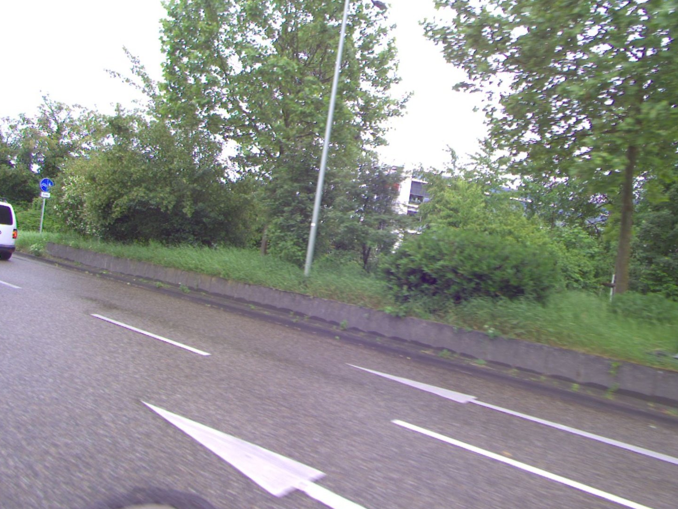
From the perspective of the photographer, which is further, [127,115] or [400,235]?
[127,115]

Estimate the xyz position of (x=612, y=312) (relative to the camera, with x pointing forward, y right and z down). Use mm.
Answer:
(8278, 5061, 1023)

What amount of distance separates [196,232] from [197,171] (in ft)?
7.07

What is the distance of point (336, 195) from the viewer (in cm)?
1157

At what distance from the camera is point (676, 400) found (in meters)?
6.34

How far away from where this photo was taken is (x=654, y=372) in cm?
655

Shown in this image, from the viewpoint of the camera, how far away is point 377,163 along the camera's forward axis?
1067 cm

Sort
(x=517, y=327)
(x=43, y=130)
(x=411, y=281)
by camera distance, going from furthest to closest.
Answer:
(x=43, y=130), (x=411, y=281), (x=517, y=327)

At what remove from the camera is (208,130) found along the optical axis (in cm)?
1576

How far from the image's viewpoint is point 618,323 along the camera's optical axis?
7.68m

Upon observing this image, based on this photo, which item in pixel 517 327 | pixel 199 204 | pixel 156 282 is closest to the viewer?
pixel 517 327

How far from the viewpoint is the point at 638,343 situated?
681 cm

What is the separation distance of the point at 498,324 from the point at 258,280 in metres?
6.00

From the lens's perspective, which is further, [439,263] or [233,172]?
[233,172]

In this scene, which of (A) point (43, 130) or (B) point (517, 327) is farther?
(A) point (43, 130)

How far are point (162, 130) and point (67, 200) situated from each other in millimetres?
5595

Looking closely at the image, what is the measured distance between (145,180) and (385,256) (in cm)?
908

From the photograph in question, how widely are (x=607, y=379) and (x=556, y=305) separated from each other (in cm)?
151

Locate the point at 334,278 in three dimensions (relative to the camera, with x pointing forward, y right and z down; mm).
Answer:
(10234, -92, 511)

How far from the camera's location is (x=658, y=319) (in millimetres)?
7846

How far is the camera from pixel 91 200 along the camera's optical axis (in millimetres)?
15400

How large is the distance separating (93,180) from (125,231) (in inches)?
75.4

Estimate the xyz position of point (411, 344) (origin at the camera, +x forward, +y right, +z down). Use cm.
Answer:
(885, 141, 168)
